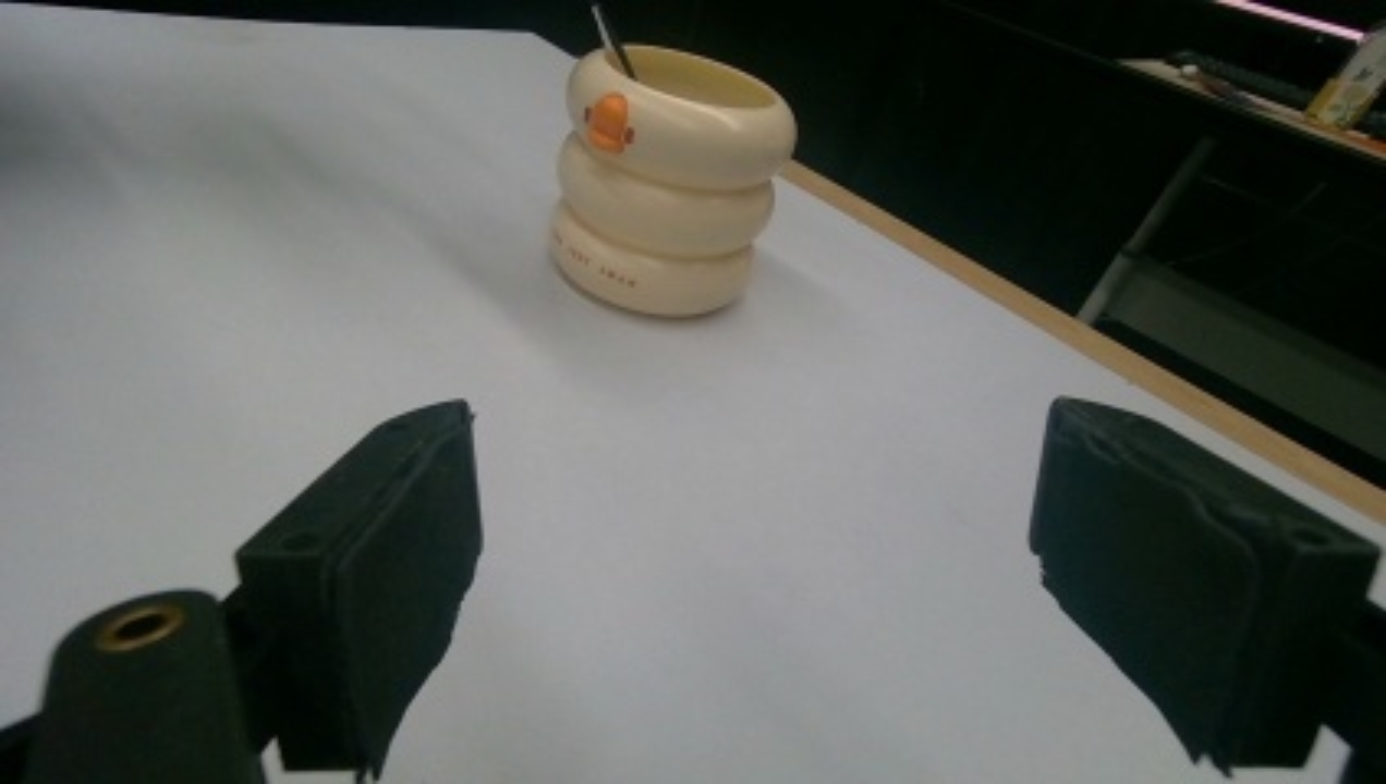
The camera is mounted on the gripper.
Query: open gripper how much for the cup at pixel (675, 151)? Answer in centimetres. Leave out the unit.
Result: 9.8
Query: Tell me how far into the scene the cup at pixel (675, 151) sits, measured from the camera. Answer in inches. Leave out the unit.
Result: 11.1
